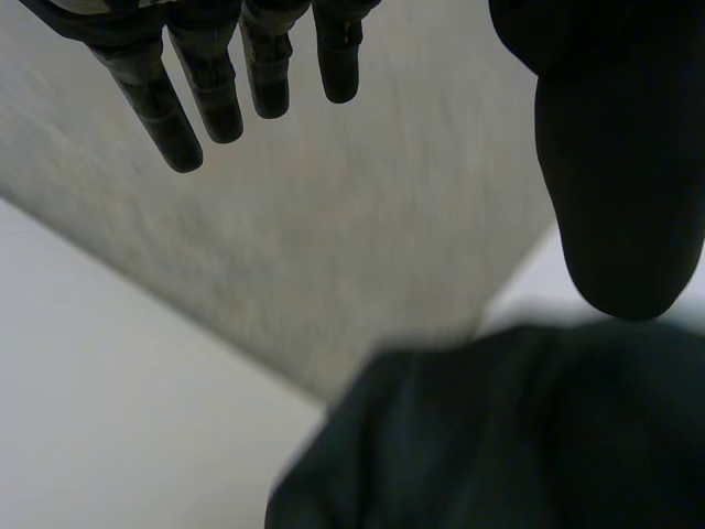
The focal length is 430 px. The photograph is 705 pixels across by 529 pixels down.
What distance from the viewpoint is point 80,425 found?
1.405 feet

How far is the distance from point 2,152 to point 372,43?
457 mm

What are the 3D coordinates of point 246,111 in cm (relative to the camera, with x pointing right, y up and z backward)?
(-12.9, 18.8, -51.8)

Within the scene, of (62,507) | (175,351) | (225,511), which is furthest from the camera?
(175,351)

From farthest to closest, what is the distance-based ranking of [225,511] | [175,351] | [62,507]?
[175,351] → [225,511] → [62,507]

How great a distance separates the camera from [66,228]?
0.527 m

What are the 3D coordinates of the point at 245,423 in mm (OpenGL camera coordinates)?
(-128, -183, -507)

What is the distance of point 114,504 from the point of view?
0.415 metres

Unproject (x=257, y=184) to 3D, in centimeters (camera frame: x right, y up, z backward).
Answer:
(-11.9, 10.4, -53.6)

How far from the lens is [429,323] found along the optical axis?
1.928 ft

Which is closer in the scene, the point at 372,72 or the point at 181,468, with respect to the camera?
the point at 181,468

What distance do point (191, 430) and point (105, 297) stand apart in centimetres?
19.3

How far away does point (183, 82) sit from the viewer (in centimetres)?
50.8

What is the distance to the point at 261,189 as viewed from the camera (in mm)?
537

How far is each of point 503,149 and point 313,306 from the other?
31.9cm

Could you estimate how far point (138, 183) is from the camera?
0.524 metres

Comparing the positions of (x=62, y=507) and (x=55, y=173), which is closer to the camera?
(x=62, y=507)

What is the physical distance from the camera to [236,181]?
53.3 centimetres

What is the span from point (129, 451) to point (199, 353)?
132 millimetres

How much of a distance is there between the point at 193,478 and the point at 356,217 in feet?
1.143

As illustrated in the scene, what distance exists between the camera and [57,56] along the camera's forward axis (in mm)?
491

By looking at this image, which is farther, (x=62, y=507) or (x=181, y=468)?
(x=181, y=468)

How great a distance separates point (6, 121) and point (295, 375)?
46.2 centimetres
